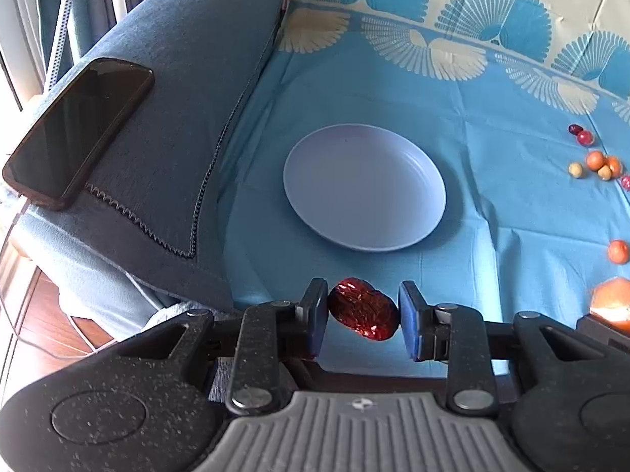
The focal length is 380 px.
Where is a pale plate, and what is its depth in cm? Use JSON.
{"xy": [325, 213], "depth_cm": 42.0}
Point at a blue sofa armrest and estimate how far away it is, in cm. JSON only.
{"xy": [184, 72], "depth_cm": 34.0}
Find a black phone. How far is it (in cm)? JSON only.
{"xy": [77, 132], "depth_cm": 23.0}
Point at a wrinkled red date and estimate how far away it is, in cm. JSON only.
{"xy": [362, 314], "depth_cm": 13.2}
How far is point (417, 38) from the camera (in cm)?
72.0
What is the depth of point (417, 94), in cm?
61.5
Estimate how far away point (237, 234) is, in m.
0.37
